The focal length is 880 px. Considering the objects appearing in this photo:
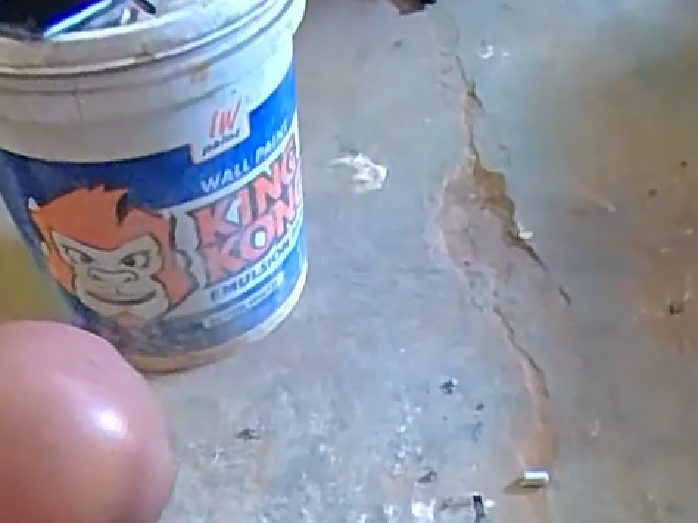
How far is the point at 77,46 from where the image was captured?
2.023ft

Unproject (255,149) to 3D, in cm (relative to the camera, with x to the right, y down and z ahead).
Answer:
(-7.7, -9.2, 72.5)

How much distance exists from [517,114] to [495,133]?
0.04 meters

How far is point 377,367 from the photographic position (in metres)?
0.84

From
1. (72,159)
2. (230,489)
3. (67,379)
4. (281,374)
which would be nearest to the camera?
(67,379)

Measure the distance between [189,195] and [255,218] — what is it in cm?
7.9

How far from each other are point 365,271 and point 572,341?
23.0 cm

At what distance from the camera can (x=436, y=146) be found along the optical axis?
1.10 meters

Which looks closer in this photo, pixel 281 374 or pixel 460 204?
pixel 281 374

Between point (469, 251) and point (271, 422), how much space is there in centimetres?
28.9

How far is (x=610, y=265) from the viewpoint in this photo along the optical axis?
2.916ft

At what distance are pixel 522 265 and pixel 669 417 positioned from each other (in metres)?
0.22

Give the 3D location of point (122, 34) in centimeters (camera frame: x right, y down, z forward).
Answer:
(-15.9, -16.0, 61.7)

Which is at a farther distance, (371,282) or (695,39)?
(695,39)

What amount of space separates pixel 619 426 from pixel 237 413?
1.123 feet

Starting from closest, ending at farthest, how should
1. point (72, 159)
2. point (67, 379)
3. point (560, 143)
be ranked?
point (67, 379)
point (72, 159)
point (560, 143)

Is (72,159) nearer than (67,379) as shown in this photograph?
No

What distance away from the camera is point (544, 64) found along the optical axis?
1.14m

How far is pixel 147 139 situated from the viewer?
66.6cm

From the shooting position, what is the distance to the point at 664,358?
798mm

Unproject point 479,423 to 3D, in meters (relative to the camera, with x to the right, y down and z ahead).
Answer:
(0.117, 0.145, 0.792)

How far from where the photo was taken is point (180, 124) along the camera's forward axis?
669mm

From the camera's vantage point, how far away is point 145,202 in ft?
2.33
